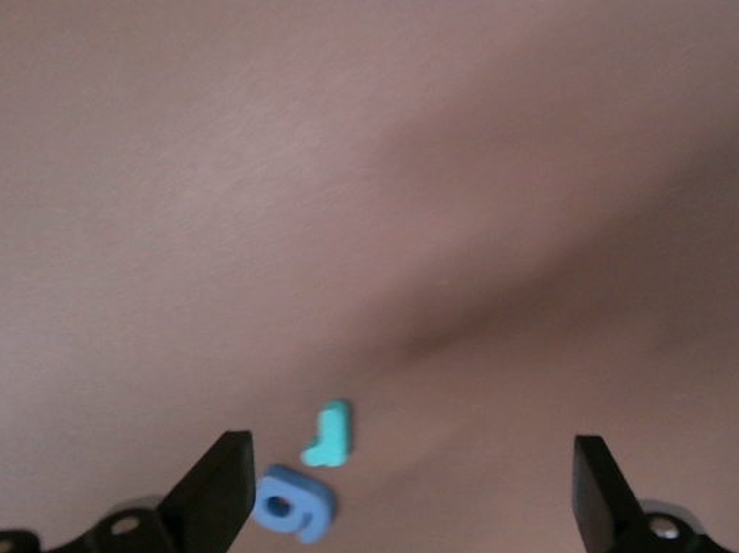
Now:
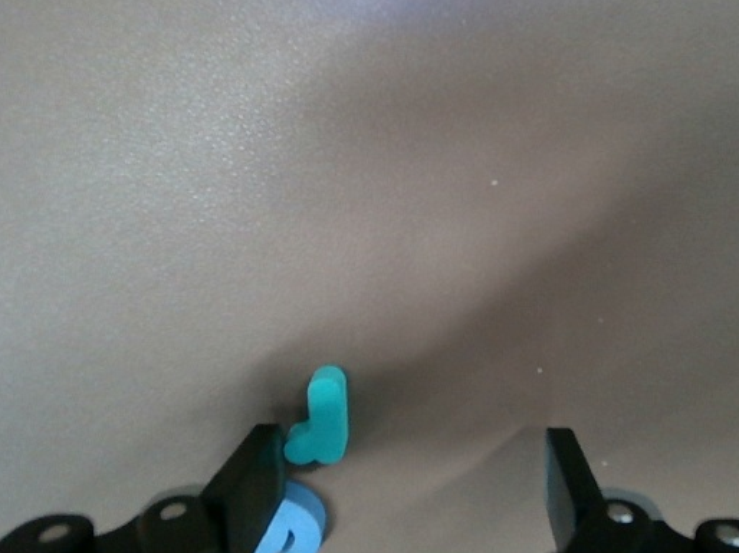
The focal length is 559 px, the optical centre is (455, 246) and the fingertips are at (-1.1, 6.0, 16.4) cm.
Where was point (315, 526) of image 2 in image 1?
[325, 509]
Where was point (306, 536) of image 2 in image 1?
[318, 516]
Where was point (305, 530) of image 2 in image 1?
[317, 512]
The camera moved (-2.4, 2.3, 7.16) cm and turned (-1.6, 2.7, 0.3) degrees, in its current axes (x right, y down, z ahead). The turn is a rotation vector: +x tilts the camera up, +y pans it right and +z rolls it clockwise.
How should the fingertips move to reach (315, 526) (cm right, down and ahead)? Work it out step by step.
Same point in image 1: (325, 509)
Lens distortion: small
With the camera's turn undone = (325, 509) rotated by (1.6, -2.7, -0.3) degrees = (300, 494)
Shift in y = 494 − 526 = -32 px
Pixels from centre = 494 − 246 = 248 px
Depth = (focal length × move down − pixels from centre × move ahead) ÷ shift = (559 × 2.3 − 248 × 7.16) ÷ (-32) = (1285.7 − 1775.68) ÷ (-32) = -489.98 ÷ (-32) = 15.3 cm
Right of the camera ≈ -3.9 cm
Down from the camera ≈ 7.8 cm
Offset = (right, down, depth) − fingertips = (-3.9, 7.8, 15.3) − (-1.1, 6.0, 16.4) = (-2.8, 1.8, -1.1) cm
Would the fingertips close on that exact spot? maybe
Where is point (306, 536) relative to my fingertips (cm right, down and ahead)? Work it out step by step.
Same point in image 1: (318, 516)
Lens distortion: small
With the camera's turn undone = (318, 516) rotated by (1.6, -2.7, -0.3) degrees = (293, 501)
Shift in y = 501 − 536 = -35 px
Pixels from centre = 501 − 246 = 255 px
Depth = (focal length × move down − pixels from centre × move ahead) ÷ shift = (559 × 2.3 − 255 × 7.16) ÷ (-35) = (1285.7 − 1825.8) ÷ (-35) = -540.1 ÷ (-35) = 15.4 cm
Right of the camera = (x − centre x) × depth ÷ focal length = (306 − 455) × 15.4 ÷ 559 = -4.1 cm
Down from the camera = (y − centre y) × depth ÷ focal length = (536 − 246) × 15.4 ÷ 559 = 8.0 cm
Offset = (right, down, depth) − fingertips = (-4.1, 8.0, 15.4) − (-1.1, 6.0, 16.4) = (-3.0, 2.0, -1.0) cm
Would the fingertips close on that exact spot? no
